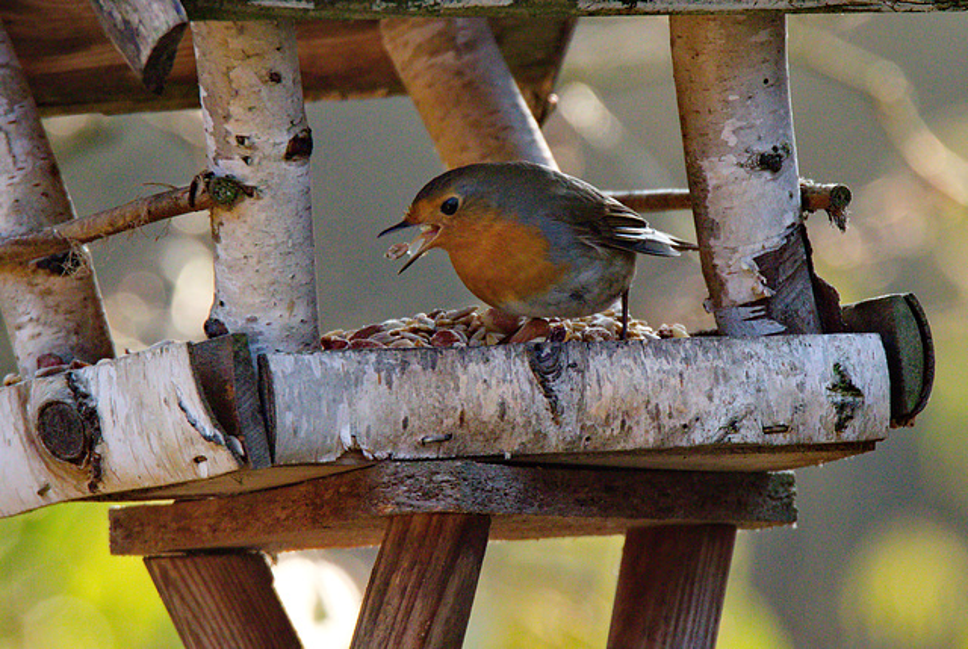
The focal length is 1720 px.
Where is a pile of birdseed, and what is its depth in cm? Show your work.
Position in the image: (486, 329)
Endpoints: (322, 338), (682, 326)
Size in the image = √((682 - 322)² + (338 - 326)²) = 360 px
Physical size ≈ 16.9 cm
Depth = focal length · physical size / size in the image = 1720 · 16.9 / 360 = 80.7 cm
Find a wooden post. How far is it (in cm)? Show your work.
Position in the image: (274, 176)
Endpoints: (244, 24), (274, 348)
Size in the image = √((274 - 244)² + (348 - 24)²) = 325 px
Physical size ≈ 13.4 cm
Depth = focal length · physical size / size in the image = 1720 · 13.4 / 325 = 70.9 cm
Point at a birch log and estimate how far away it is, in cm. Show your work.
Position in the image: (590, 403)
Endpoints: (268, 407), (885, 398)
Size in the image = √((885 - 268)² + (407 - 398)²) = 617 px
Physical size ≈ 23.9 cm
Depth = focal length · physical size / size in the image = 1720 · 23.9 / 617 = 66.6 cm
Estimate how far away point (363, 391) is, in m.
0.65
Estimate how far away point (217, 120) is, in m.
0.70
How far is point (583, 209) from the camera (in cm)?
82.3
